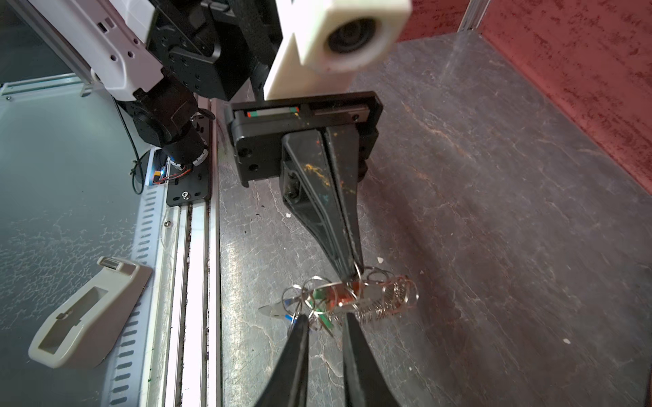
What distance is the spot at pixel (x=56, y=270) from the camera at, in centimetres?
About 34.0 cm
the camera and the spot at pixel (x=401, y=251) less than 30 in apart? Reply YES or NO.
YES
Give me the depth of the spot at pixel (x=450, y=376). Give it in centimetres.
About 27.3 cm
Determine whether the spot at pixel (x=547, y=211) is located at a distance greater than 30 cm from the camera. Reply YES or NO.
YES
